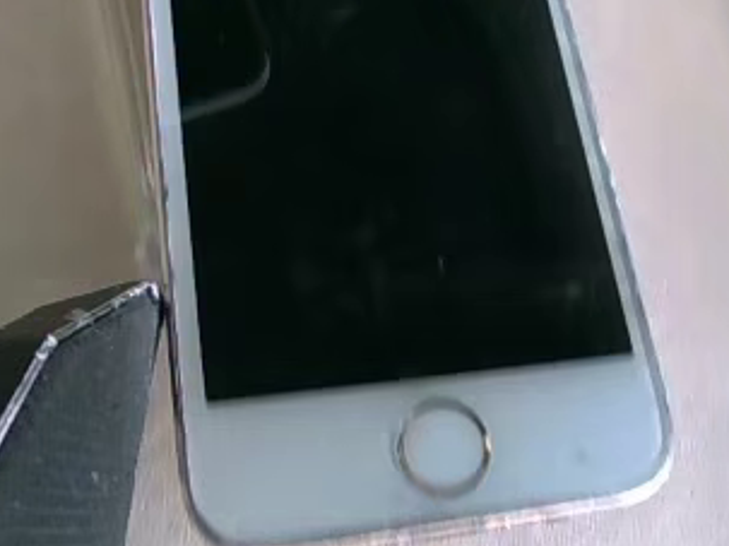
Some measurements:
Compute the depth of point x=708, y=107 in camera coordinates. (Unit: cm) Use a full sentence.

In this image, the depth of point x=708, y=107 is roughly 15.3 centimetres.

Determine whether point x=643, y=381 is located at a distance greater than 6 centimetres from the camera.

yes

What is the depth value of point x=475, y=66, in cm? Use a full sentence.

In this image, the depth of point x=475, y=66 is roughly 12.4 centimetres.

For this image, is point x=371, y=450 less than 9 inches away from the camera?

yes

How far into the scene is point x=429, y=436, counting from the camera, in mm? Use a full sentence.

Measured from the camera, point x=429, y=436 is 108 millimetres away.

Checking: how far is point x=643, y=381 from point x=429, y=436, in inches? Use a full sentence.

The direct distance between point x=643, y=381 and point x=429, y=436 works out to 1.1 inches.

